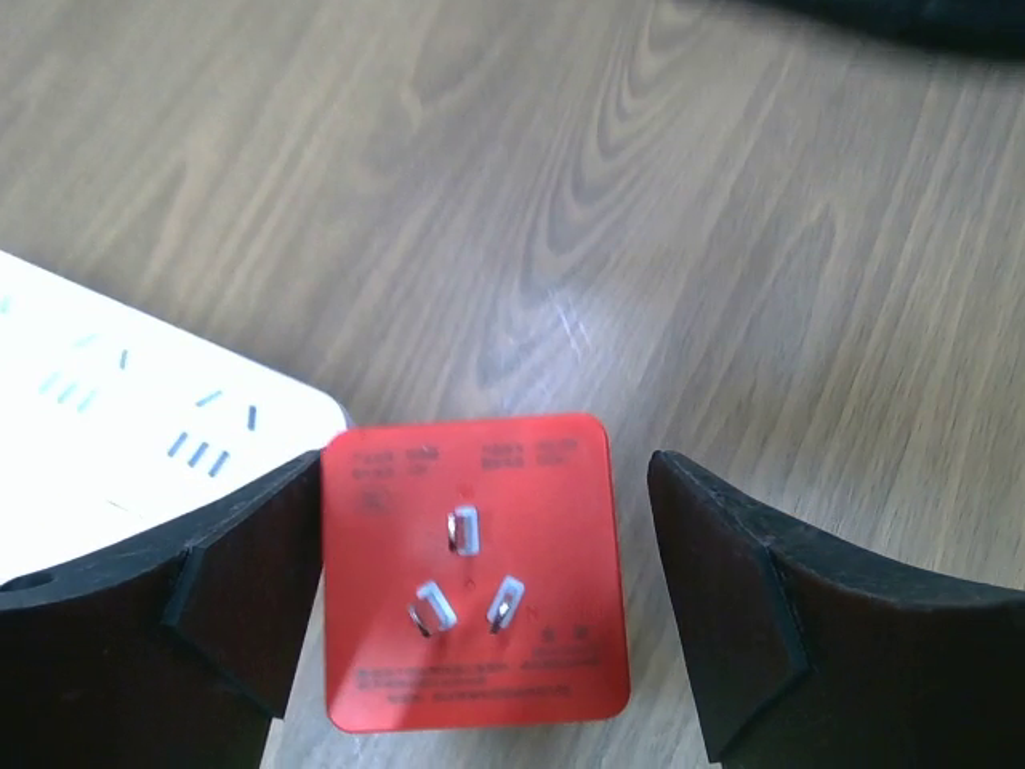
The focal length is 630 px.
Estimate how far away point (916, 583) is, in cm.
6.9
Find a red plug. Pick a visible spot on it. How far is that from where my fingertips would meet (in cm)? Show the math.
Where the fingertips would meet: at (492, 462), depth: about 14.9 cm
Red plug: at (473, 569), depth: about 12.4 cm
Ahead = object depth - fingertip depth = 12.4 - 14.9 = -2.5 cm
Right of the fingertips: about -0.3 cm
Down from the fingertips: about 1.9 cm
Straight-line distance = sqrt(ahead^2 + right^2 + down^2) = sqrt((-2.5)^2 + (-0.3)^2 + 1.9^2) = 3.2 cm
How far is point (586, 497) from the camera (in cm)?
12.6
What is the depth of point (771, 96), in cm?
21.7
